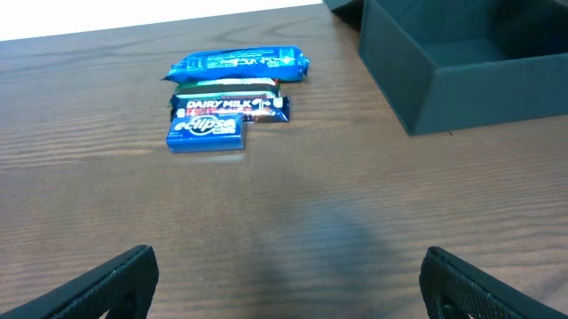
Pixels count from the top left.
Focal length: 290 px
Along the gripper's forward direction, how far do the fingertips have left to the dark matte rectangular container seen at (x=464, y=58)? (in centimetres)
34.4 centimetres
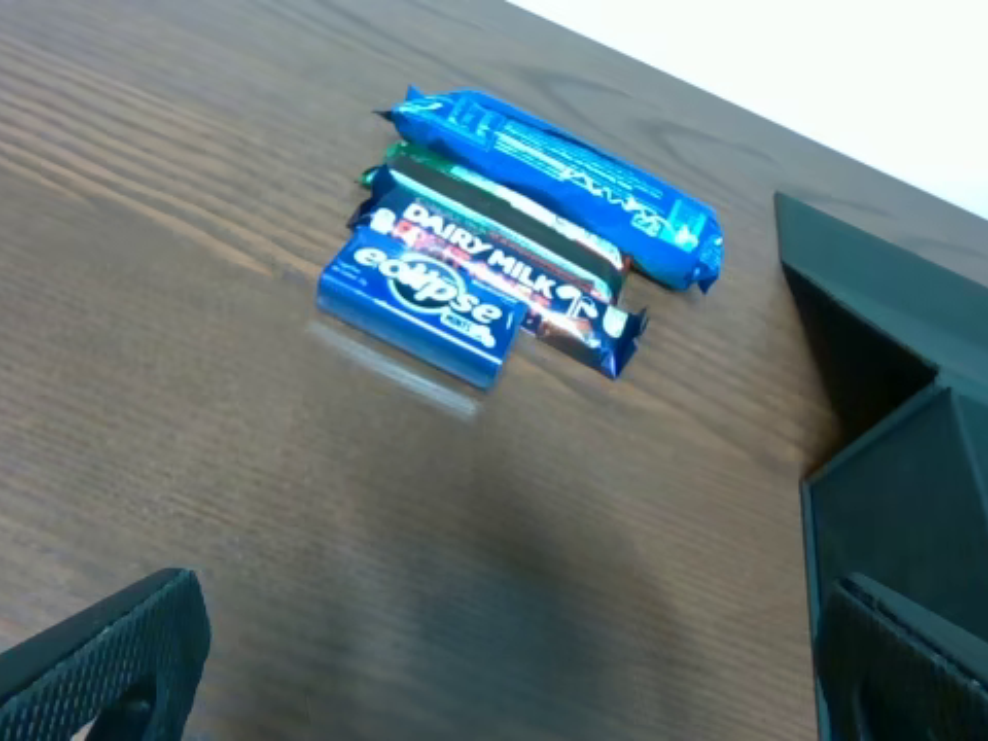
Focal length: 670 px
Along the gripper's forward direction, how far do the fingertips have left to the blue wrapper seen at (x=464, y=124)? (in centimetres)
27.1 centimetres
